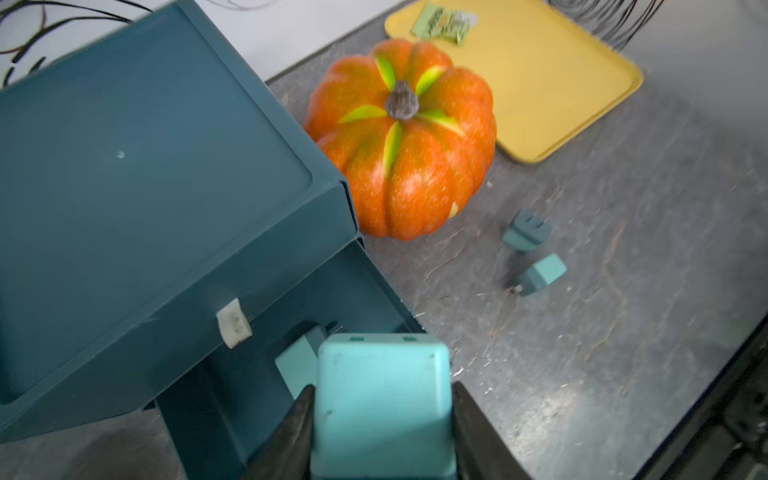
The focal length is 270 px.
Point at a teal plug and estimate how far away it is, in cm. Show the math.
Pixel: (529, 231)
Endpoints: (517, 250), (537, 217)
Apparent size = sqrt((537 - 517)^2 + (250 - 217)^2) = 39 px
True size ≈ 4.7 cm
Depth = focal length * true size / apparent size = 270 * 4.7 / 39 = 32.5 cm
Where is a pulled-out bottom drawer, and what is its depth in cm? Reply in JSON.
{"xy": [225, 405], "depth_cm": 23.7}
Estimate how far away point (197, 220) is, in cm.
14.0
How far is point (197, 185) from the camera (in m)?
0.15
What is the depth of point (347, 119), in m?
0.28
